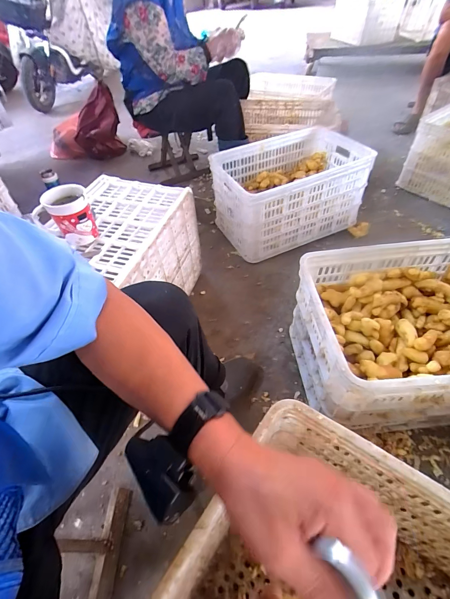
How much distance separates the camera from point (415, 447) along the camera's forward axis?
0.685 m

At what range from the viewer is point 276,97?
4.912 feet

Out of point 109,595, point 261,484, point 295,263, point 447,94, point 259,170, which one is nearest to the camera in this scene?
point 261,484

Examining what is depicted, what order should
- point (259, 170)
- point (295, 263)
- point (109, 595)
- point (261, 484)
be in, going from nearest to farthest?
point (261, 484) → point (109, 595) → point (295, 263) → point (259, 170)

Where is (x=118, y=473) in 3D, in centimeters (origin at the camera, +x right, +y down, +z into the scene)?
(-24.9, 41.0, 69.0)

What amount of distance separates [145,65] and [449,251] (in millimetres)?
1233

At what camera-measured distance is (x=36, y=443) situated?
31.7 cm

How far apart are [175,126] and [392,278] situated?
3.642 feet

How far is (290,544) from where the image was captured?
193mm

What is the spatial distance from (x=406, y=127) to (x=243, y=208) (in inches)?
58.26

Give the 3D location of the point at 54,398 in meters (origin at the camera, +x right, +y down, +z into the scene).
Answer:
(-0.196, 0.114, 0.337)

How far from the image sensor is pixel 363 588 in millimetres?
183

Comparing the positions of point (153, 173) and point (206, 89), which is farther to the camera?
point (153, 173)

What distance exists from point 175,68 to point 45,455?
1319 millimetres

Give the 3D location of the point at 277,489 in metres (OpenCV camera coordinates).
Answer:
(0.037, 0.135, 0.208)

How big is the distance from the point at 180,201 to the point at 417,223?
1021 mm

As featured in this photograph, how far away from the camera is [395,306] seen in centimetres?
71.6

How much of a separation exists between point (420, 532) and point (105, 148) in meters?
2.099

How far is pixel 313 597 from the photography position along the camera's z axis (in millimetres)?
191

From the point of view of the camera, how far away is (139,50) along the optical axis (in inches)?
43.50

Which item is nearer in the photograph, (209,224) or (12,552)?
(12,552)

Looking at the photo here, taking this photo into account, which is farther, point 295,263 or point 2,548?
point 295,263

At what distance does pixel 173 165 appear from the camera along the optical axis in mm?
1662
